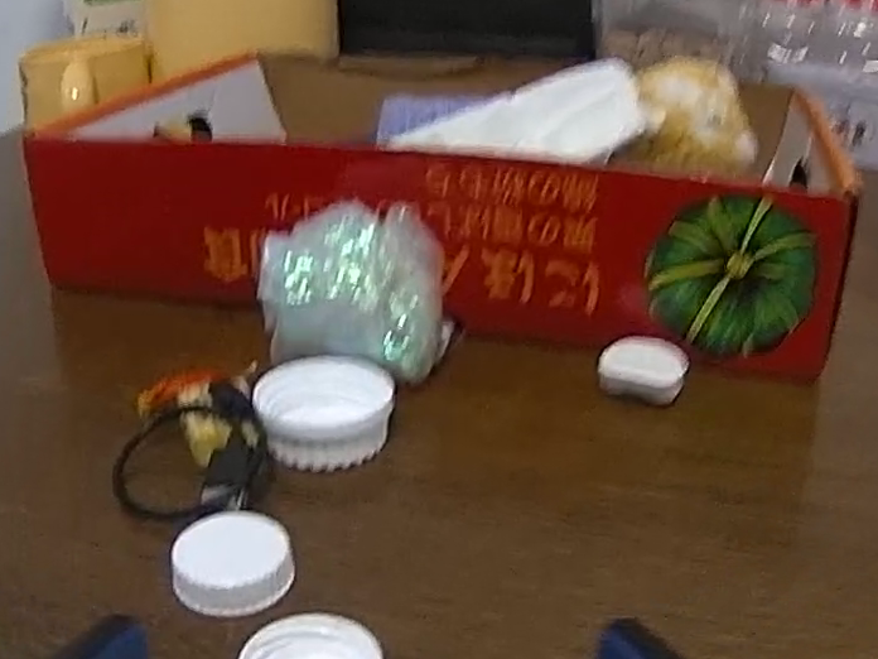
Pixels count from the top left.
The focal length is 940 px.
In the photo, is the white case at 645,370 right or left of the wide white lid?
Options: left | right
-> right
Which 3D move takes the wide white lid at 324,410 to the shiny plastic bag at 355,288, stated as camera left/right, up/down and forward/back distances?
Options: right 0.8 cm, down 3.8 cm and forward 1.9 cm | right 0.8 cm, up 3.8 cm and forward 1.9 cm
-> right 0.8 cm, up 3.8 cm and forward 1.9 cm
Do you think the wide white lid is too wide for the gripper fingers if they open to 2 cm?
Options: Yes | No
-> Yes
